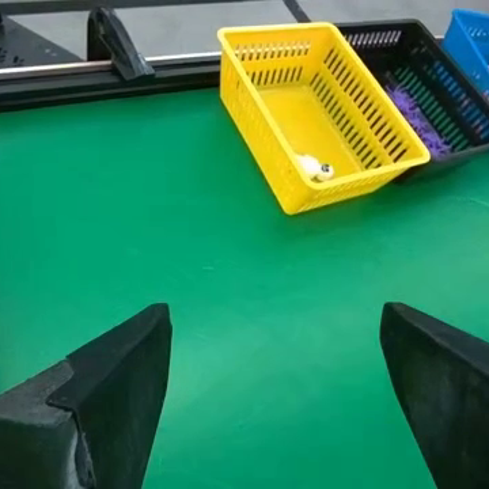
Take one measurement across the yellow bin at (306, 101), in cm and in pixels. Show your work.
True size ≈ 11.2 cm
Opposite edges: (245, 139), (368, 70)
Apparent size = √((368 − 245)² + (139 − 70)²) = 141 px
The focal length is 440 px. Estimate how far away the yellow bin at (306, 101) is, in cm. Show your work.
Depth = focal length × true size / apparent size = 440 × 11.2 / 141 = 35.0 cm
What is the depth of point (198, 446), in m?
0.23
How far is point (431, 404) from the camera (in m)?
0.08
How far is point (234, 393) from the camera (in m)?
0.25
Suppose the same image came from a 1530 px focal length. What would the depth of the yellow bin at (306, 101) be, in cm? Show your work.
Depth = focal length × true size / apparent size = 1530 × 11.2 / 141 = 121.5 cm
